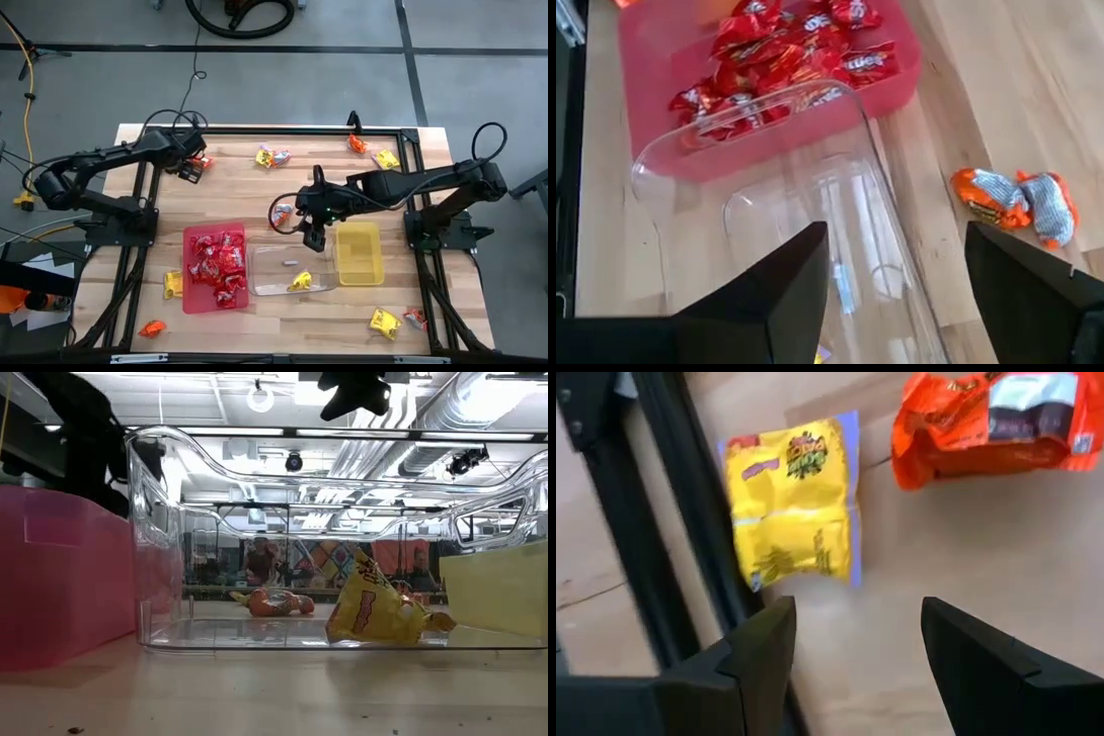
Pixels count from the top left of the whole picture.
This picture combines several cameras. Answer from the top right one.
The side of the gripper that the orange packet seen at (1016, 200) is on is the right.
The orange packet seen at (1016, 200) lies at roughly 30 centimetres from the camera.
